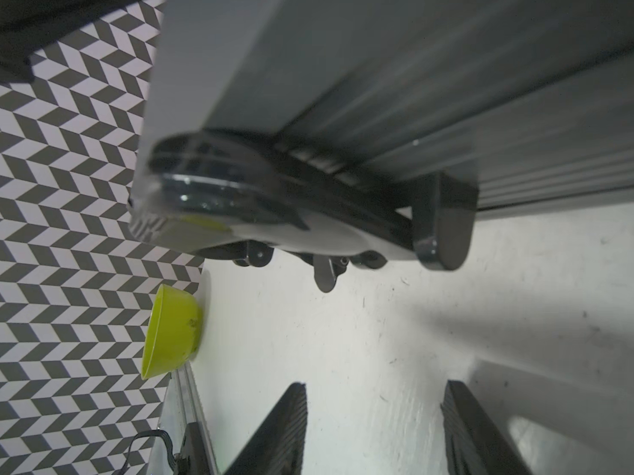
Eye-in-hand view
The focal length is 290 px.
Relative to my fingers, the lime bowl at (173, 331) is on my left.
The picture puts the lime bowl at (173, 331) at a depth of 35.8 centimetres.
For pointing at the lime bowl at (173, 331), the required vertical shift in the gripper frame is down.
